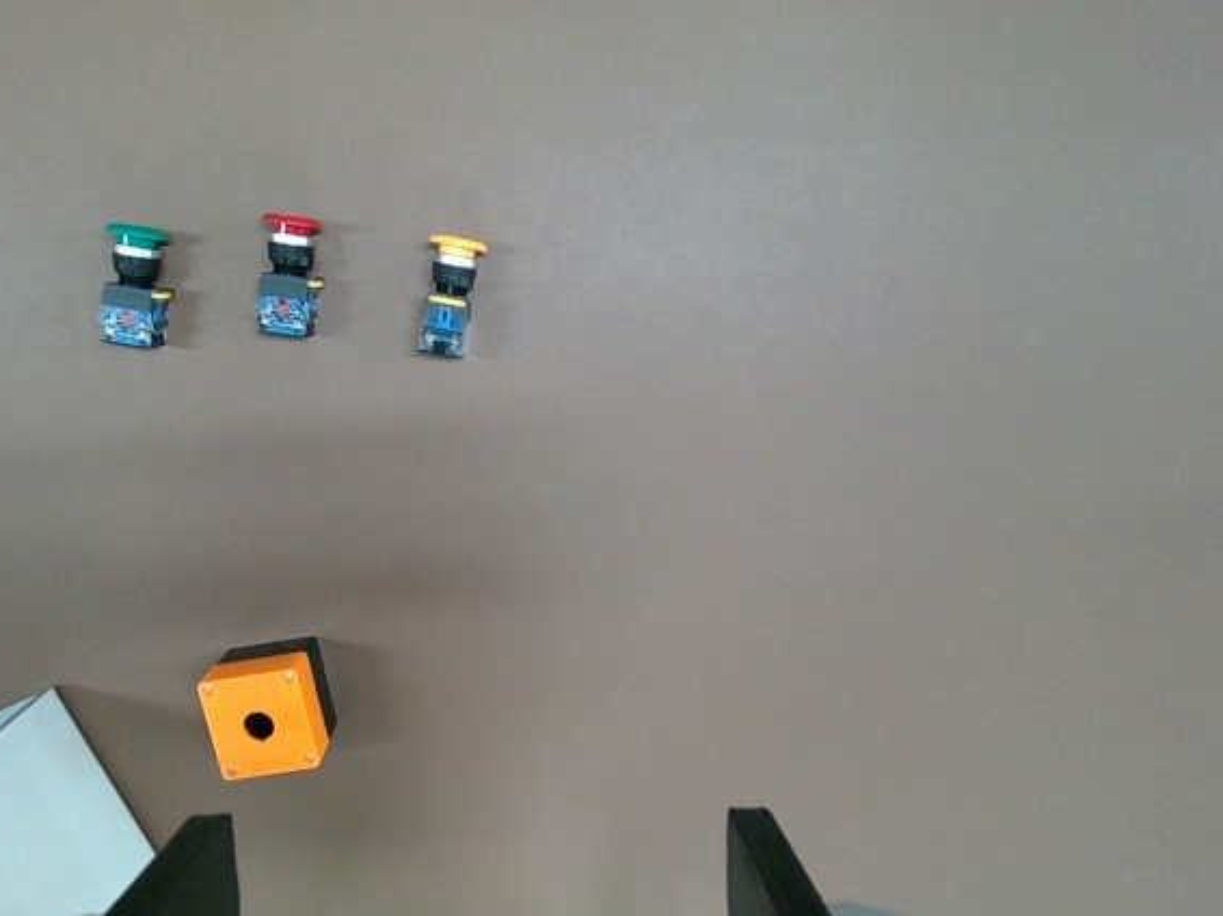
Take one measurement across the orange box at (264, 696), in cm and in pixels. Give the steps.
Real span ≈ 9.6 cm
Endpoints: (252, 646), (284, 772)
Span in pixels = √((284 - 252)² + (772 - 646)²) = 130 px
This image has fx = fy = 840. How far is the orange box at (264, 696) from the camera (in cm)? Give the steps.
Depth = focal length × real span / span in pixels = 840 × 9.6 / 130 = 62.0 cm
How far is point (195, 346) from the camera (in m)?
0.59
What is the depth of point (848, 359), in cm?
59.8
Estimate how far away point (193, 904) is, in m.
0.13
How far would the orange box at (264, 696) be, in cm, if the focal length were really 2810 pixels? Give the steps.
Depth = focal length × real span / span in pixels = 2810 × 9.6 / 130 = 207.5 cm
